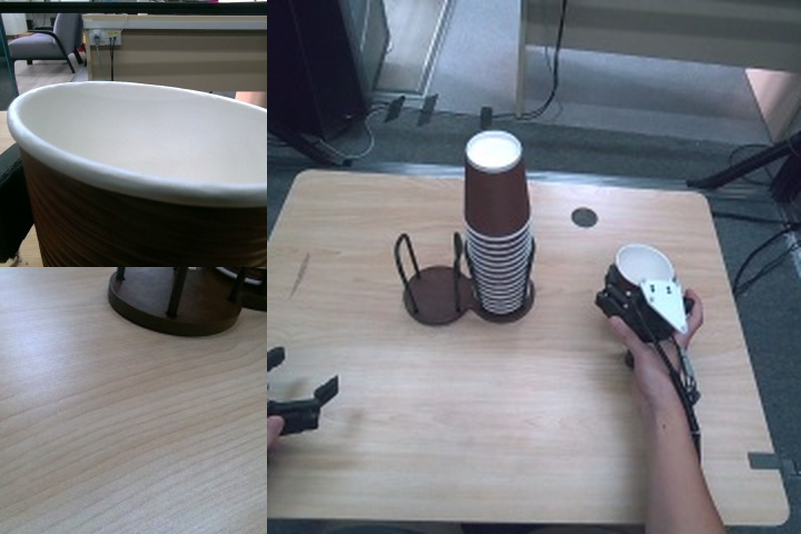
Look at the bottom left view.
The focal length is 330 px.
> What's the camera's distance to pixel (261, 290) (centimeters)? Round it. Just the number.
29
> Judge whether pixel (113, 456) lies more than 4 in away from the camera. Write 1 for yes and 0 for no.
1
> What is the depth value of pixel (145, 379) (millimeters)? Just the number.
202
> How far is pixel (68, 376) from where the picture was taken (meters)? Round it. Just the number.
0.19
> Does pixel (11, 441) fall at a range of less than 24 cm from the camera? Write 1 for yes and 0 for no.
1
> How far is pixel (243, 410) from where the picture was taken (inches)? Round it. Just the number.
8
